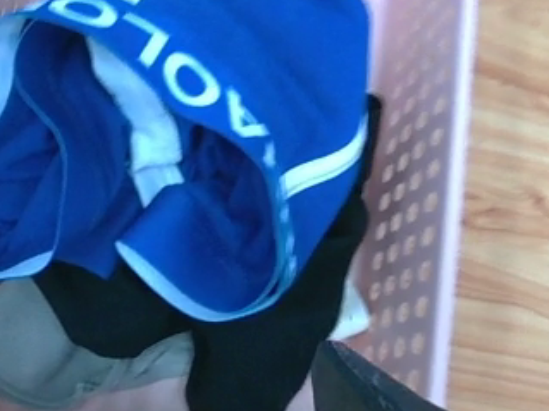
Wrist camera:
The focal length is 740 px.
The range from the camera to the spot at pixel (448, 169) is 31.1cm.
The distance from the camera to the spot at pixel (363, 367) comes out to 12.6cm.
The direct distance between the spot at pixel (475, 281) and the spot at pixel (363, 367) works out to 27.9cm.
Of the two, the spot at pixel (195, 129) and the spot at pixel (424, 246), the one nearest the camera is the spot at pixel (195, 129).
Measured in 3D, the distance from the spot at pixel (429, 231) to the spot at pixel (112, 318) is 13.4cm.
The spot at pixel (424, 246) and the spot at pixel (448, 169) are 3.2cm apart.
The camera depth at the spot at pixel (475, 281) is 39.1cm.
